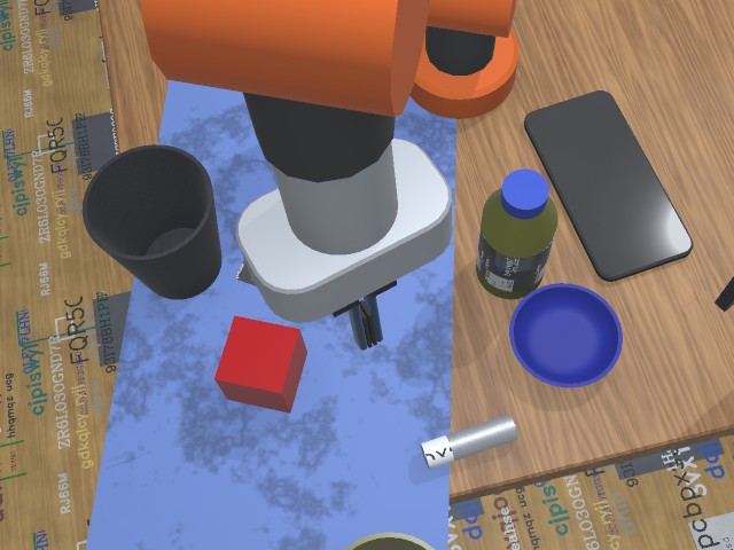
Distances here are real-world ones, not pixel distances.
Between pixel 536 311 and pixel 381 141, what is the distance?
36.0 centimetres

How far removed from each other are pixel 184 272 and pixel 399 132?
220mm

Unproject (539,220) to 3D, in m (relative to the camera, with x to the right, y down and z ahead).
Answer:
(0.113, -0.036, 0.604)

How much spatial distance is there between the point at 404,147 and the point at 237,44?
16.1 centimetres

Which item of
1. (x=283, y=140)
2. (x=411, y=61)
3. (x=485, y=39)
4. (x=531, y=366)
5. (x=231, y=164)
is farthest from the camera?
(x=231, y=164)

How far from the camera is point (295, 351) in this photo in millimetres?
638

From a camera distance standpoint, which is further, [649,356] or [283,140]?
[649,356]

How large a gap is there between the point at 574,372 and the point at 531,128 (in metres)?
0.205

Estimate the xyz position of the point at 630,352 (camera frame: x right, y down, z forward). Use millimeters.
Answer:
(190, 56, 669)

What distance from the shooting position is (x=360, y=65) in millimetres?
275

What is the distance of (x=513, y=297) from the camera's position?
68.7 cm

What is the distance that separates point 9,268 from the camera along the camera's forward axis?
1527 mm

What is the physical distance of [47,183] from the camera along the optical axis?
1.592 m

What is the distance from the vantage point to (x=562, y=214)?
2.356 ft

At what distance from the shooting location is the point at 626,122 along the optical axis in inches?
29.20

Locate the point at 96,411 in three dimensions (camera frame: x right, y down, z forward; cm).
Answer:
(-41.3, 20.9, 141.5)

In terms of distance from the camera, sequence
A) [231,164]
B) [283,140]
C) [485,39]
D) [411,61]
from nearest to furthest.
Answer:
[411,61] → [283,140] → [485,39] → [231,164]

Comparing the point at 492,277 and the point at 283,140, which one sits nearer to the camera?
the point at 283,140

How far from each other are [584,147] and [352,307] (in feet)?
1.100

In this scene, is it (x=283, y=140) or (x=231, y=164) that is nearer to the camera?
(x=283, y=140)

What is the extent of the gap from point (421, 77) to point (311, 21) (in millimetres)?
477

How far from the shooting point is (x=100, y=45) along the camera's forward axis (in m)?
1.711

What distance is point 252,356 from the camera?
2.073 ft
